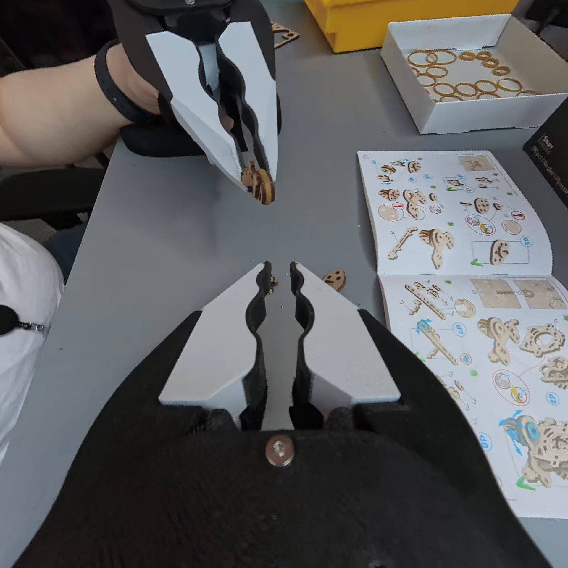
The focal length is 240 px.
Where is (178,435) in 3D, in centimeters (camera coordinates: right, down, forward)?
(-2.5, 3.6, 5.6)

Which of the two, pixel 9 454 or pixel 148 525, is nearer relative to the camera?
pixel 148 525

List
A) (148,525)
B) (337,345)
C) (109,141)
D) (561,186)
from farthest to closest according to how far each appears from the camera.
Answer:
(109,141) > (561,186) > (337,345) > (148,525)

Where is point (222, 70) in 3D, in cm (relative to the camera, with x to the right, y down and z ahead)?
(-4.0, -14.0, 15.6)

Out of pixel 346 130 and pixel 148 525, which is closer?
pixel 148 525

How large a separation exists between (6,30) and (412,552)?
89.3cm

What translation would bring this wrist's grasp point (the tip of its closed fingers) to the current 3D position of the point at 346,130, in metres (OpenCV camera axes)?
(0.076, -0.169, 0.130)

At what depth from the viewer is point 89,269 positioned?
21.1 cm

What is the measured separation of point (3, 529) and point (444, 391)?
0.25m

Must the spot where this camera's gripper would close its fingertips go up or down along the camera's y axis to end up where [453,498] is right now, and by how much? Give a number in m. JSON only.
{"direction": "down", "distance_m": 0.052}

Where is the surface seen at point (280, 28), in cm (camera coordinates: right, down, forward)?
(-0.6, -41.8, 39.0)

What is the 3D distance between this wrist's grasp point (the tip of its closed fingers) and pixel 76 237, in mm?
412

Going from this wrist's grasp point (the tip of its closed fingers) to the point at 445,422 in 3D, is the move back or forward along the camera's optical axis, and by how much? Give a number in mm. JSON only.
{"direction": "back", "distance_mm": 95}

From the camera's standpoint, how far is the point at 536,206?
0.749 feet

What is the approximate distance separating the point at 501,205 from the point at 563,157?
83mm

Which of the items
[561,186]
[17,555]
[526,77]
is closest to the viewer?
[17,555]

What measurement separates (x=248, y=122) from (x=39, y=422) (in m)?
0.24

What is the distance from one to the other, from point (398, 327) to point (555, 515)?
129 millimetres

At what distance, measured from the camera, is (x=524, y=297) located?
184 millimetres

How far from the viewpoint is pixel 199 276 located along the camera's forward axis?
0.675 ft

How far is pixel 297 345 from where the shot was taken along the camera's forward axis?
0.18 metres

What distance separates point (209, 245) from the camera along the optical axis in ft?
0.72

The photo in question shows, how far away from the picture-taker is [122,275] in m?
0.21

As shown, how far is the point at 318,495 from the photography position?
44 mm

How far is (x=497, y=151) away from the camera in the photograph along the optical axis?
261 mm

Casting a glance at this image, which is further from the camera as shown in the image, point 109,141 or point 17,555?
point 109,141

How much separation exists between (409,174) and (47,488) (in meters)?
0.38
